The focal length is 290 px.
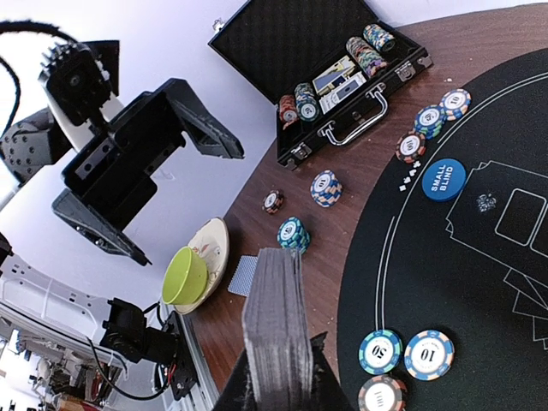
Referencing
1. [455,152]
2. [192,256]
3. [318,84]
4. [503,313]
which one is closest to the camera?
[503,313]

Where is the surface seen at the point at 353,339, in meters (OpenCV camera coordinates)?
(0.071, 0.129, 0.248)

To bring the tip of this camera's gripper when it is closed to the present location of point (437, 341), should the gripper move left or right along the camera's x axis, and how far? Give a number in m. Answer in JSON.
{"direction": "right", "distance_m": 0.119}

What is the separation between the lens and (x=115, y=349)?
380mm

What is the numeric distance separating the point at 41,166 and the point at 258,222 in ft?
1.137

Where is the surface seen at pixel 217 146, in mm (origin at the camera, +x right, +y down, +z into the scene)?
(-43, -41, 204)

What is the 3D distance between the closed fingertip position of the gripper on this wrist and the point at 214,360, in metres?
0.359

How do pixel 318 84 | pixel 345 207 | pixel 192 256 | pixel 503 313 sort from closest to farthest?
pixel 503 313
pixel 345 207
pixel 192 256
pixel 318 84

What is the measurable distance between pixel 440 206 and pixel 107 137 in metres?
0.296

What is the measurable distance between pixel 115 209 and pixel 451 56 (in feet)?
1.486

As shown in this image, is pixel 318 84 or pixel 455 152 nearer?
pixel 455 152

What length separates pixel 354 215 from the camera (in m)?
0.338

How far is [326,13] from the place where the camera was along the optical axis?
18.80 inches

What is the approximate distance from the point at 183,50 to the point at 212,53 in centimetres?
6.3

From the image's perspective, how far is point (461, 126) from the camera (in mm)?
269

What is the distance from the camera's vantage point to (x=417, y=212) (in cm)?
26.7

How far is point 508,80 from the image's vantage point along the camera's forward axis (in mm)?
238

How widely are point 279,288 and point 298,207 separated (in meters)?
0.339

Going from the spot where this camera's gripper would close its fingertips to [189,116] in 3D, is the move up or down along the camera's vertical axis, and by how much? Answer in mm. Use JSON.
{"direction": "up", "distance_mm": 115}

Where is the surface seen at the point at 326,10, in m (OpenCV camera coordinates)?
(0.094, -0.373, 0.474)

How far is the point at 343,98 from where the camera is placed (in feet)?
1.429

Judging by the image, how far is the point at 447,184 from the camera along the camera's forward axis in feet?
0.821

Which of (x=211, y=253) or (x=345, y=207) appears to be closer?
(x=345, y=207)

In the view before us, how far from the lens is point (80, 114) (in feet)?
0.494

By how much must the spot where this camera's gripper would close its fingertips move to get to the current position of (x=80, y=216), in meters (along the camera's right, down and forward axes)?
(-0.127, -0.046, 0.063)

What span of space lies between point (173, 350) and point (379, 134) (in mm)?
485

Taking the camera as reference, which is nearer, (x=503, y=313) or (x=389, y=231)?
(x=503, y=313)
